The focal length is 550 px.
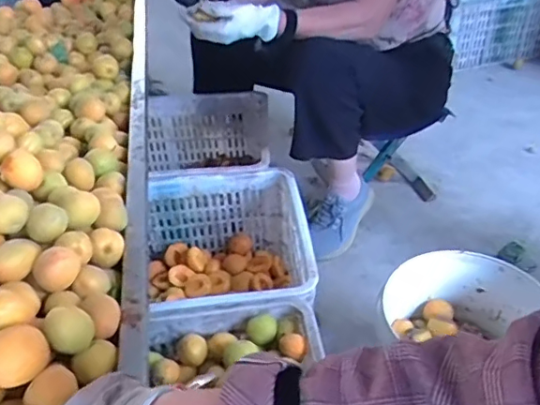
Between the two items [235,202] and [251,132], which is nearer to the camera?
[235,202]

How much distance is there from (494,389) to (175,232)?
36.75 inches

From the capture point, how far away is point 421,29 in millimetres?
1031

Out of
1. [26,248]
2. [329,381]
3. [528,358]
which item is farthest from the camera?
[26,248]

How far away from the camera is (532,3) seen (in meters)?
1.196

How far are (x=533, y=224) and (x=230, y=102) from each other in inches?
28.56

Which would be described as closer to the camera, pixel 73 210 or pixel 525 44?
pixel 73 210

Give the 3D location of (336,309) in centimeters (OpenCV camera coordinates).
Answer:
(13.3, 21.5, 110.4)

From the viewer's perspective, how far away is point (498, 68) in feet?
4.481

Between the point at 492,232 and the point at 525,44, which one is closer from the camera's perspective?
the point at 492,232

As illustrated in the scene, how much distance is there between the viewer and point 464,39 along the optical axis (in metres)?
1.421

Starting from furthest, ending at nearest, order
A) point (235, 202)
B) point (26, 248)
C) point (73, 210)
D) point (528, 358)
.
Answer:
point (235, 202), point (73, 210), point (26, 248), point (528, 358)

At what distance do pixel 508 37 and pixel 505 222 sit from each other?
492mm

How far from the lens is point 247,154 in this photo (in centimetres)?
140.0

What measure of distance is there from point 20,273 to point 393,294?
1.984 ft

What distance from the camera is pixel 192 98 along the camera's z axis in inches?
52.68

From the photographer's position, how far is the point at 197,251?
1.097 meters

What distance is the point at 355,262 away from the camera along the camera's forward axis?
1208mm

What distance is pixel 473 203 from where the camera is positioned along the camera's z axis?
3.995 feet

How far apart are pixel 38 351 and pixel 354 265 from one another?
0.813 metres

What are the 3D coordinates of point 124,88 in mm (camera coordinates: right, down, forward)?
(-272, -213, 1027)

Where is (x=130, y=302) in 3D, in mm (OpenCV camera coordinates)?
(-150, 108, 592)

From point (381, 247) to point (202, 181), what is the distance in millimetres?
419
